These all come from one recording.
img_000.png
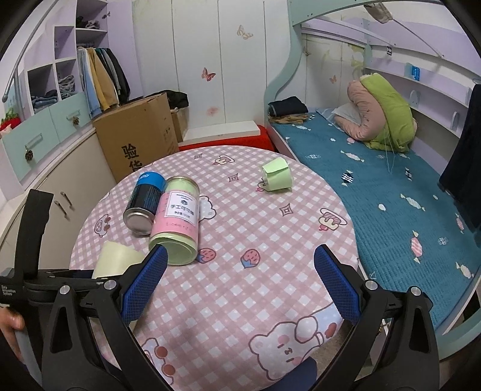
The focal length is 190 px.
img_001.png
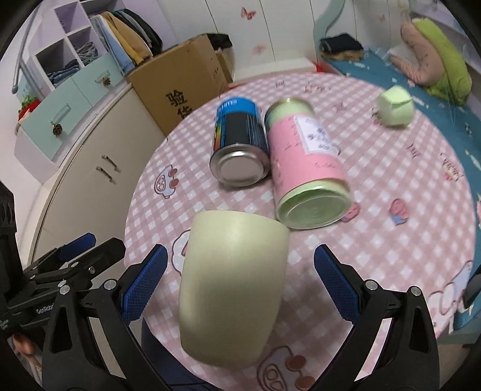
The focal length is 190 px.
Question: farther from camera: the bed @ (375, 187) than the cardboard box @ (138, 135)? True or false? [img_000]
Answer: false

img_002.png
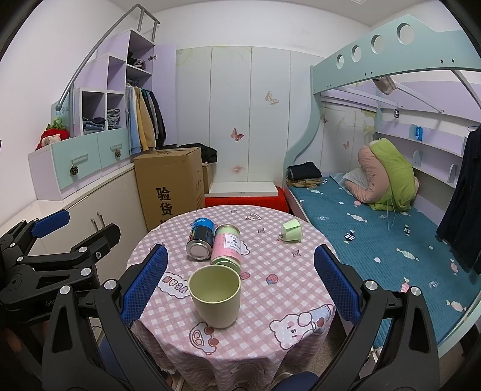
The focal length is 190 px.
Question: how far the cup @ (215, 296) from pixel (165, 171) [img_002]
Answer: about 1.046 m

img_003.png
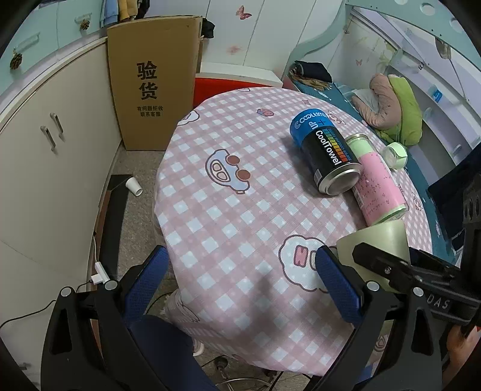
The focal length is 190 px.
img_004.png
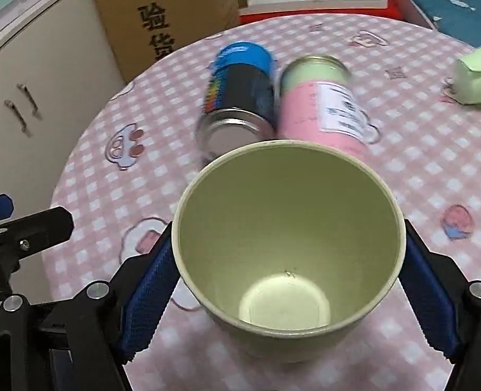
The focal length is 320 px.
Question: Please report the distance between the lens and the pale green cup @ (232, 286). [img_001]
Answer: about 0.091 m

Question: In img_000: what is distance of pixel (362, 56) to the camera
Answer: about 1.239 m

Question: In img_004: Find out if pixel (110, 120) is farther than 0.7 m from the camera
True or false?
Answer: false

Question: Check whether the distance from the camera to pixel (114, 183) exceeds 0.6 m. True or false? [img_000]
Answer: true

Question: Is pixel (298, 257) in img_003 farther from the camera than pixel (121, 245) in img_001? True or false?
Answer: true

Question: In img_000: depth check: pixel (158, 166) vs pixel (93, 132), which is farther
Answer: pixel (93, 132)

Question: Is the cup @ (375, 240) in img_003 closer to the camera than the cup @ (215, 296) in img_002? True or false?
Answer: true

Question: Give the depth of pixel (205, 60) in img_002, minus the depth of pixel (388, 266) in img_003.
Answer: 1.391 m

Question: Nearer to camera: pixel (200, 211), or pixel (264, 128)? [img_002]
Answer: pixel (200, 211)

